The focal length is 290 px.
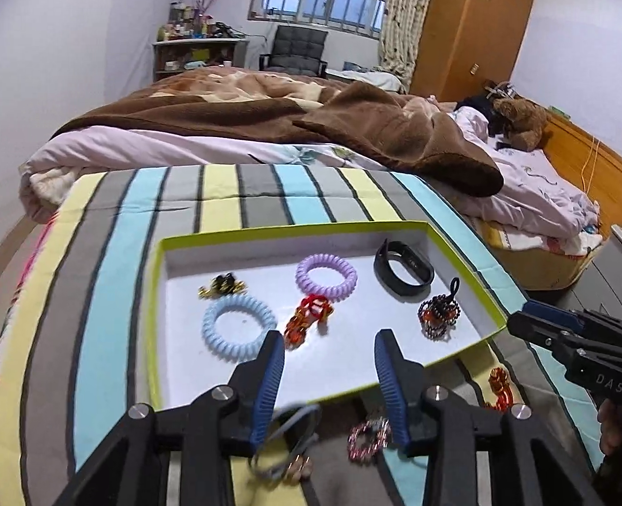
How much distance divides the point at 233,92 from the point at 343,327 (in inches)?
36.93

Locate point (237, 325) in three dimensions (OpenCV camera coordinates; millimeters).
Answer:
(-56, 54, 208)

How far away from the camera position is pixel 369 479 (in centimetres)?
13.7

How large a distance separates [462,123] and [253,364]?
117.3 cm

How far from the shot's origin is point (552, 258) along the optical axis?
685 millimetres

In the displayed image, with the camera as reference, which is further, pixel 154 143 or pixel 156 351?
pixel 154 143

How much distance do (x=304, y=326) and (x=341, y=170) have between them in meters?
0.306

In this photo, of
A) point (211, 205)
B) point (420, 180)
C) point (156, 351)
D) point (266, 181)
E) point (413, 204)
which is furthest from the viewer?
point (420, 180)

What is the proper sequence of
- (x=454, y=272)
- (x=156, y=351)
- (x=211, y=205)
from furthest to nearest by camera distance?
(x=211, y=205), (x=454, y=272), (x=156, y=351)

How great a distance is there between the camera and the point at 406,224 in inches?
11.88

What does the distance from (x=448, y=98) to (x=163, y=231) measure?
83.05 inches

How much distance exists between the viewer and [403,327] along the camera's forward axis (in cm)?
23.2

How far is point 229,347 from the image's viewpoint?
18.8cm

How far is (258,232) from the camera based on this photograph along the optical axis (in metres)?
0.250

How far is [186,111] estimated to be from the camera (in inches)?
24.00

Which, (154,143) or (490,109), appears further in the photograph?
(490,109)

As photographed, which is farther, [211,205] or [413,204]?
[413,204]

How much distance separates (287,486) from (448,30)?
244.5cm

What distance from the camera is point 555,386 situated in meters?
0.193

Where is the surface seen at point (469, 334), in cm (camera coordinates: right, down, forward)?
(15.0, 7.7, 23.7)

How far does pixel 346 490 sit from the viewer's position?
5.14 inches

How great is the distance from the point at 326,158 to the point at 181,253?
41.6 centimetres

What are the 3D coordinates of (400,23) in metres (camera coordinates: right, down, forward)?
(0.727, -2.001, 1.819)
